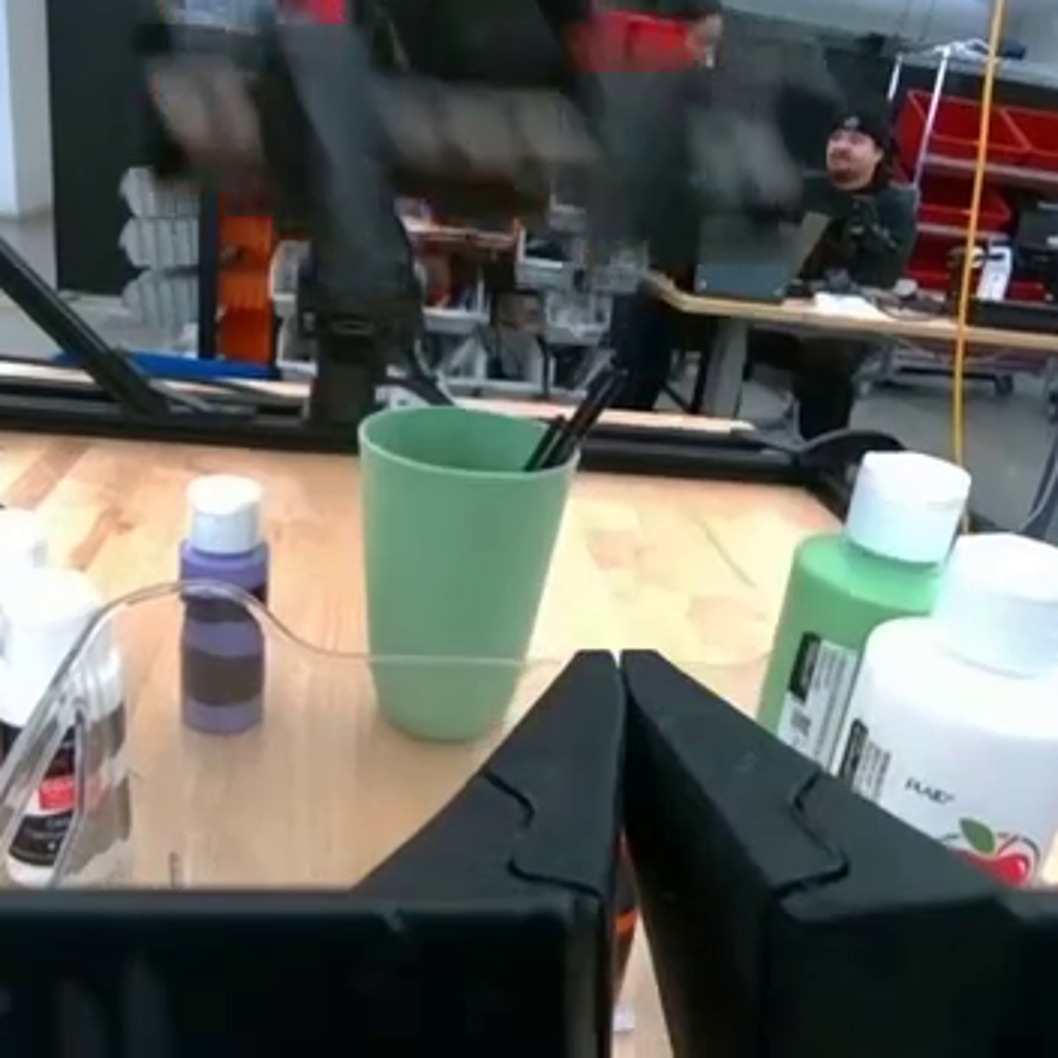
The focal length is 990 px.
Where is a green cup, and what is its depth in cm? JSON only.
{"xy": [458, 512], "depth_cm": 34.0}
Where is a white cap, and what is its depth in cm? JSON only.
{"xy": [1017, 581], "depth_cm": 21.1}
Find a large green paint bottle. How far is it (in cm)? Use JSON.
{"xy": [864, 578], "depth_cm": 25.2}
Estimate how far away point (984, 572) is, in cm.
21.4
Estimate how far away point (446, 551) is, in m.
0.347
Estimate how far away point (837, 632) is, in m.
0.254
